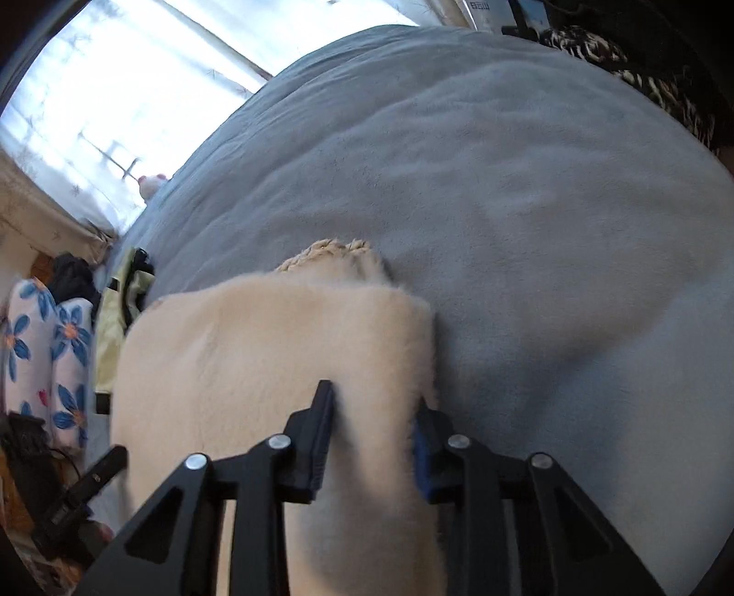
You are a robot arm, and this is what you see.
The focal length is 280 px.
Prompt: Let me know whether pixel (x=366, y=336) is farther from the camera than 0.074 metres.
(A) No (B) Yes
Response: B

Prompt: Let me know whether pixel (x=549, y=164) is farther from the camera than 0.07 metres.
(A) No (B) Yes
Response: B

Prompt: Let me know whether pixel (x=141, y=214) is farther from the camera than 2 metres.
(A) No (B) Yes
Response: A

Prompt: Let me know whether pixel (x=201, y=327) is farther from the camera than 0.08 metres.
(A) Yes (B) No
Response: A

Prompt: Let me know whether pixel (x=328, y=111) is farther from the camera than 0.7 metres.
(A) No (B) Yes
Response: A

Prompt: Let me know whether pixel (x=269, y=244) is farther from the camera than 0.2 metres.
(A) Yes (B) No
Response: A

